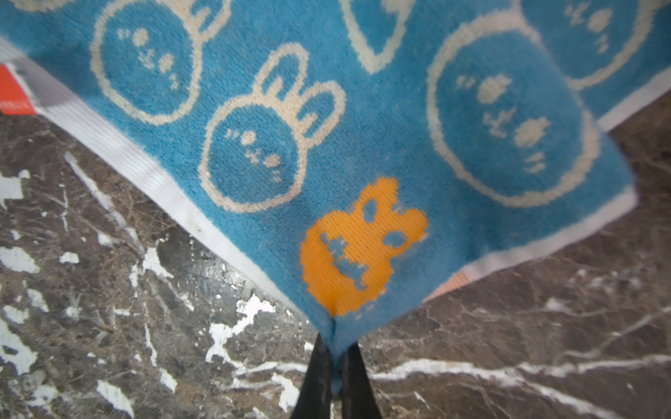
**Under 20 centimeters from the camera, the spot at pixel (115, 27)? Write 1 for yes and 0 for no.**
1

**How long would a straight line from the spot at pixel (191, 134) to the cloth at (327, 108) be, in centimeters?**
I'd say 5.8 centimeters.

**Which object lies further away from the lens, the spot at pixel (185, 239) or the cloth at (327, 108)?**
Farther: the spot at pixel (185, 239)

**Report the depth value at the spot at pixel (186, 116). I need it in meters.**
The camera is 0.098 meters from the spot at pixel (186, 116).

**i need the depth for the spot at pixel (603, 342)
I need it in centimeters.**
It's roughly 10.9 centimeters from the lens.

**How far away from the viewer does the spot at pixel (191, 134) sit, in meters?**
0.099 meters or so.

